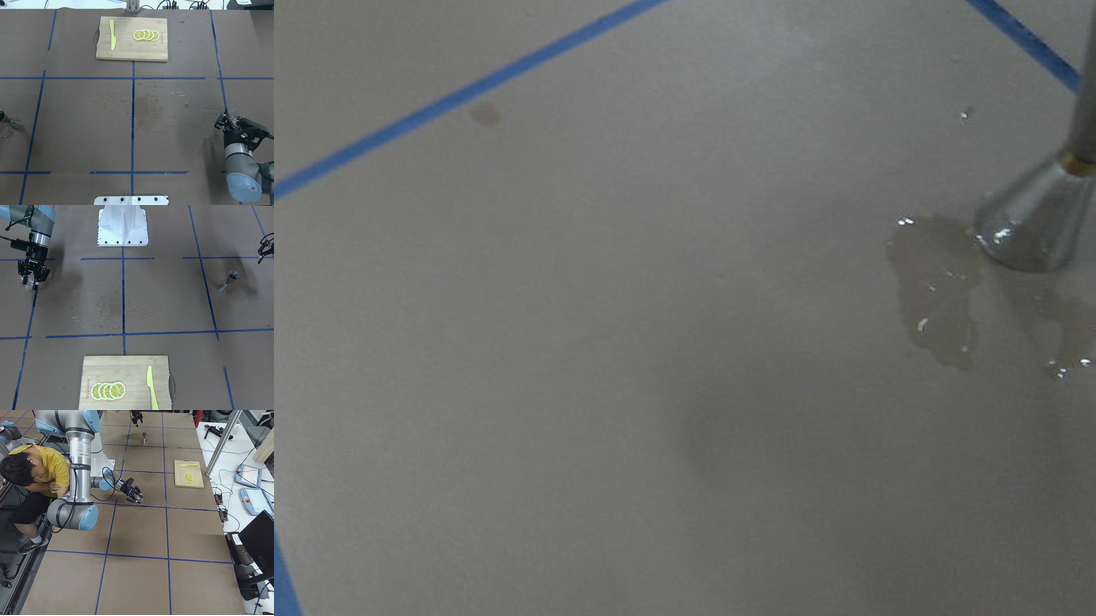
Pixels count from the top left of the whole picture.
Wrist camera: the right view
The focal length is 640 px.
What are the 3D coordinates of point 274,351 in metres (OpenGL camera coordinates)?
(-0.179, -0.019, -0.280)

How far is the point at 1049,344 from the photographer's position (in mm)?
254

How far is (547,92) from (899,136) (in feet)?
0.573

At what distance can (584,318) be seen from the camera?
27.5 centimetres

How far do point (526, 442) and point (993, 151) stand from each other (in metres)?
0.241

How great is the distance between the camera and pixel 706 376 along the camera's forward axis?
0.260 m

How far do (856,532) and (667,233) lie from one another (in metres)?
0.146

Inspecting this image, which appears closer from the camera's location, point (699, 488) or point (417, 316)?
point (699, 488)

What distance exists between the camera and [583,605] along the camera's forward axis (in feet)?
0.753

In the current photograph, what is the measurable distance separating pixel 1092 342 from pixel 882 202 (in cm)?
10.0

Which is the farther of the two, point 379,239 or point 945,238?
point 379,239

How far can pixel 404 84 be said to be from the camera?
0.336 metres

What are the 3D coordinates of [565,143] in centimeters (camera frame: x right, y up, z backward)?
(-5.8, 8.0, -31.3)

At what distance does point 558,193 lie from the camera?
301 mm

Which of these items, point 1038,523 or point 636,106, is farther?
point 636,106

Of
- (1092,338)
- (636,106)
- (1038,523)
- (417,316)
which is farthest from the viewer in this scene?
(636,106)

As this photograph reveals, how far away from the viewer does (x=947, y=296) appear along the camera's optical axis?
26.5cm

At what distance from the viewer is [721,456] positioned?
0.247 meters

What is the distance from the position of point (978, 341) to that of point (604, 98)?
0.208m

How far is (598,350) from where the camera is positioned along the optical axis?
268mm

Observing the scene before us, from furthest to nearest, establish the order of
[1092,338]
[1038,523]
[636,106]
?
[636,106]
[1092,338]
[1038,523]

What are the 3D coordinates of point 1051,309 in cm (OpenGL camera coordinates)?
(14.8, -0.1, -26.0)

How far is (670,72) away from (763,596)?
245 millimetres
